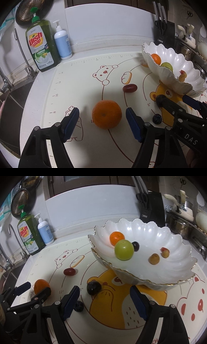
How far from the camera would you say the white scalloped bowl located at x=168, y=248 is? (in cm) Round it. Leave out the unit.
20

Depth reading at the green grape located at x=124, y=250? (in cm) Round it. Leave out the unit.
17

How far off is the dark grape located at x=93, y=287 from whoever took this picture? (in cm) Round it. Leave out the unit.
14

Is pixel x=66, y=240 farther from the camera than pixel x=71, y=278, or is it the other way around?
pixel x=66, y=240

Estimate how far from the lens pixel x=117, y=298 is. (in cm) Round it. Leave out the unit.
14

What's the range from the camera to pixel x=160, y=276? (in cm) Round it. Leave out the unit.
15

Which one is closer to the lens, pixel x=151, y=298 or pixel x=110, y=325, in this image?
pixel x=110, y=325

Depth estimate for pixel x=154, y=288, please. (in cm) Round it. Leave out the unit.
10

